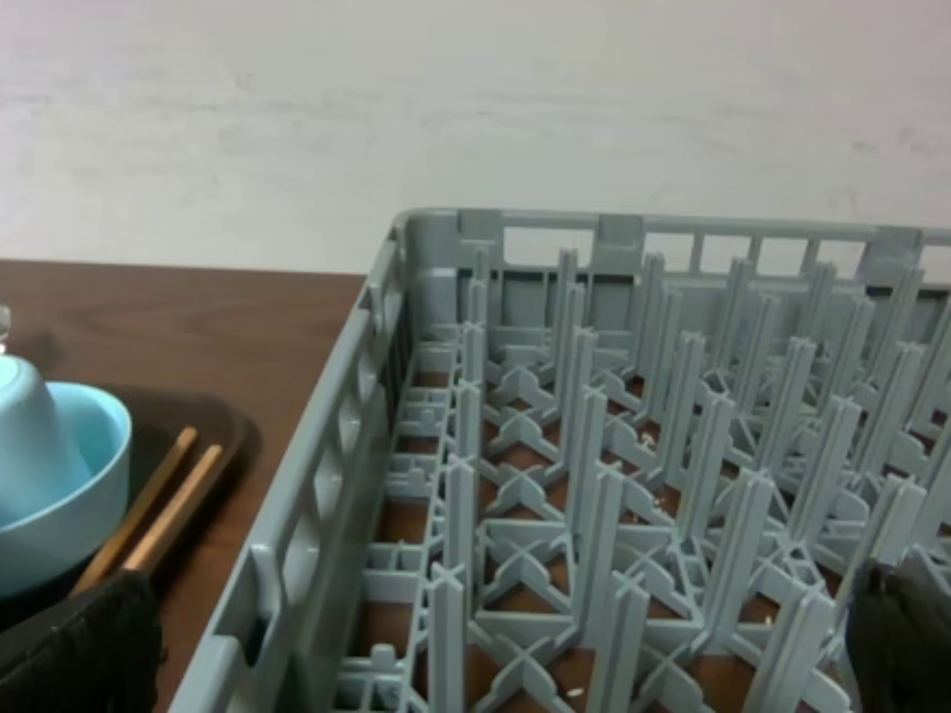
How far left or right should I steer the arm to line up with the small light-blue bowl at pixel 3,560? No need to be exact. Reply in plain English.

Should be 0.20m left.

Find the depth of the small light-blue bowl at pixel 3,560. No need to be exact. Reply in plain English.

Close to 0.28m.

